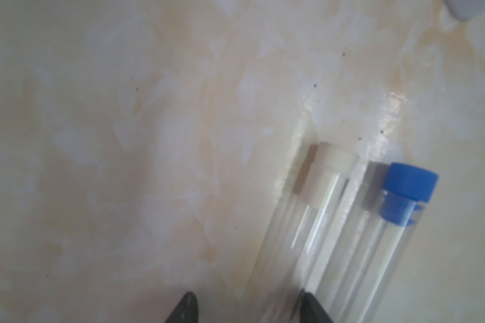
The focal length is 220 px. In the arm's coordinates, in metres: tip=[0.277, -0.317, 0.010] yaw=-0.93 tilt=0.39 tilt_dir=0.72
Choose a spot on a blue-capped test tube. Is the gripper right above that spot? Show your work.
Blue-capped test tube: at (395, 221)
Going straight down, the gripper lands at: (245, 301)
Gap right in the picture ~ 0.056 m
Gap up in the picture ~ 0.037 m
Picture right, in the arm's axes = (cos(yaw), sin(yaw)) = (cos(-0.93), sin(-0.93)) = (0.598, -0.802)
Picture up, in the arm's axes = (-sin(yaw), cos(yaw)) = (0.802, 0.598)
Move = gap right * picture right + gap up * picture up = 0.056 * (0.598, -0.802) + 0.037 * (0.802, 0.598) = (0.063, -0.023) m
Goal = tip + move = (0.277, -0.317) + (0.063, -0.023) = (0.340, -0.340) m
Length of the move = sqrt(0.063**2 + (-0.023)**2) = 0.067 m
Lined up (within 0.02 m)? 0.067 >= 0.02, so no
